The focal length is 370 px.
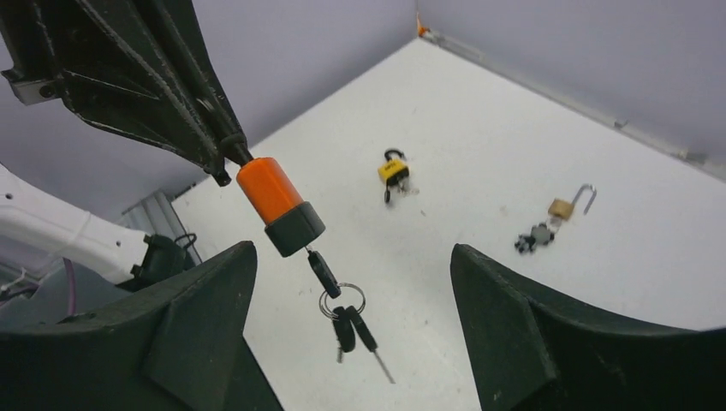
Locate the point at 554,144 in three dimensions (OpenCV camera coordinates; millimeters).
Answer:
(344, -107, 655)

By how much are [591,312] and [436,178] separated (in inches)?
23.43

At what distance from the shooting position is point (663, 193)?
0.560m

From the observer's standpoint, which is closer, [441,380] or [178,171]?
[441,380]

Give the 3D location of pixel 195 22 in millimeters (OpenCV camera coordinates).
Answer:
(-71, -79, 160)

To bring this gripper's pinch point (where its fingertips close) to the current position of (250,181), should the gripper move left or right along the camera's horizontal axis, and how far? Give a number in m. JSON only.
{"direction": "left", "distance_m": 0.041}

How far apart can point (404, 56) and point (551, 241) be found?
567 millimetres

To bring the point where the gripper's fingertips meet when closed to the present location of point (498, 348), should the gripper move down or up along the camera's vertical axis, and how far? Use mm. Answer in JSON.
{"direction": "down", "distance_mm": 21}

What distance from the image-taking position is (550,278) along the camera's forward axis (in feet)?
1.710

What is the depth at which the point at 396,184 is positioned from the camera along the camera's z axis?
2.194 feet

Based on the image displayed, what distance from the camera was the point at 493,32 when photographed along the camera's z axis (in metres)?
0.788

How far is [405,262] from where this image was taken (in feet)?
1.914

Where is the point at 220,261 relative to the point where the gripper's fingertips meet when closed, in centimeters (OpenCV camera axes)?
(-4.1, 0.0, -3.3)

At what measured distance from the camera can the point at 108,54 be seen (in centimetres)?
15.7

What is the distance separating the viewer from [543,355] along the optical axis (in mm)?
77

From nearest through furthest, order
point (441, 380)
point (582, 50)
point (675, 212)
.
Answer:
point (441, 380)
point (675, 212)
point (582, 50)

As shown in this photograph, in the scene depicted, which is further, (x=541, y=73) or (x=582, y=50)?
(x=541, y=73)

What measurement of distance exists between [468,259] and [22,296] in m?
0.902

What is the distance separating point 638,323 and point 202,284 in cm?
10.2

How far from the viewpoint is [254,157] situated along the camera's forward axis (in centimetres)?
80.0

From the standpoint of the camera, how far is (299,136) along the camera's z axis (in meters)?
0.808

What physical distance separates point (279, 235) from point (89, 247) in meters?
0.426

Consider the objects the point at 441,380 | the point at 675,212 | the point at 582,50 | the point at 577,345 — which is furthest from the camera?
the point at 582,50

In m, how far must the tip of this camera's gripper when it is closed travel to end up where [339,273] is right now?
0.458

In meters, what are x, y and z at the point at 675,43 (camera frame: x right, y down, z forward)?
(0.454, -0.233, 0.529)

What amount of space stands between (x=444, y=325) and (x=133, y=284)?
43.2cm

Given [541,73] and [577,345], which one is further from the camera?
[541,73]
